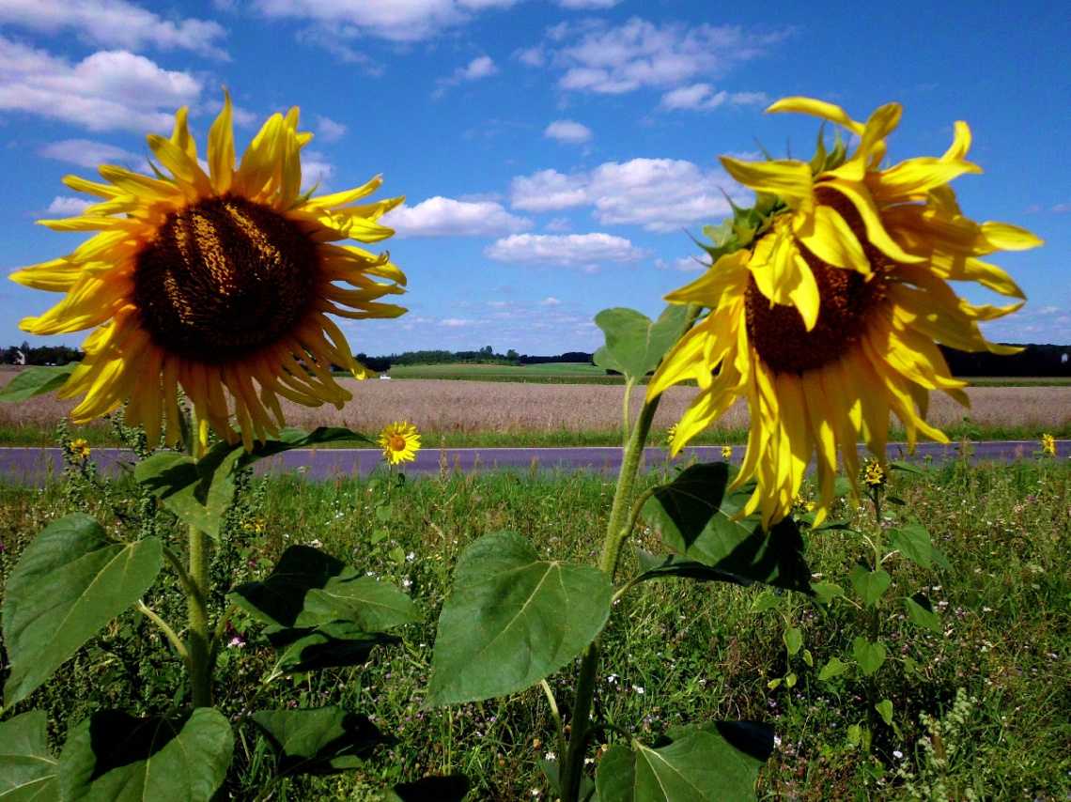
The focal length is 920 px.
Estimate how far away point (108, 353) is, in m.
0.702
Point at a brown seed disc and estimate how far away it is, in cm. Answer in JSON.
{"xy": [832, 307], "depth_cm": 57.7}
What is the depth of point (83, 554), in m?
0.654
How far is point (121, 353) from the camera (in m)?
0.711
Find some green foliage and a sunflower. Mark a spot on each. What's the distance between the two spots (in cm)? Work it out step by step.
Green foliage: at (513, 620), depth ≈ 56.3 cm
Sunflower: at (834, 303), depth ≈ 57.6 cm
Gap in the image plane ≈ 28.0 cm
Depth gap = 57.6 − 56.3 = 1.3 cm
Distance = √(gap in the image plane² + depth gap²) = √(28.0² + 1.3²) = 28.0 cm
